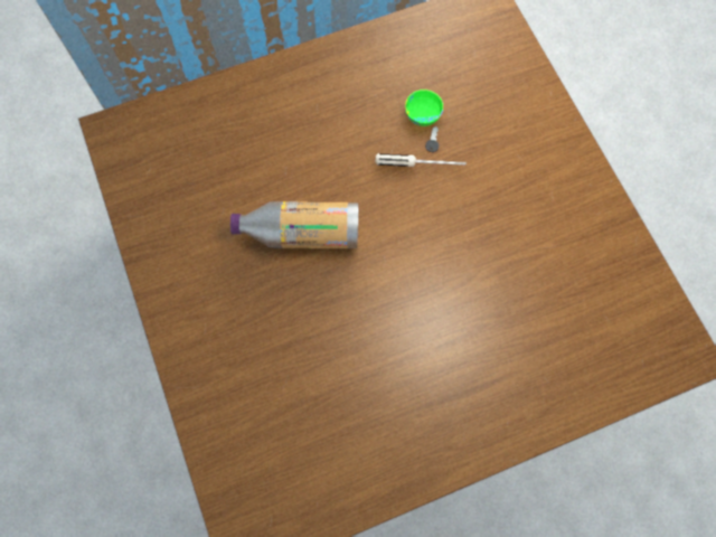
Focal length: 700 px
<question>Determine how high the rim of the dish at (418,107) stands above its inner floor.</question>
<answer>14 millimetres</answer>
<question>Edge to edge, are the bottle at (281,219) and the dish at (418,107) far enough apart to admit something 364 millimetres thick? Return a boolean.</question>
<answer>false</answer>
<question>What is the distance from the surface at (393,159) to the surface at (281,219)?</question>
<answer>209 millimetres</answer>
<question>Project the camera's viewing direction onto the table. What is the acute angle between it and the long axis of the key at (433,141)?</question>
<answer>21°</answer>
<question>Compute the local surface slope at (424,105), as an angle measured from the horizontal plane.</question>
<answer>0°</answer>
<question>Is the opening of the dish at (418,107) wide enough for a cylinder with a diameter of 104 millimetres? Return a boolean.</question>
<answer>false</answer>
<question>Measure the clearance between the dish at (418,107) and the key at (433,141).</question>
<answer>6 millimetres</answer>
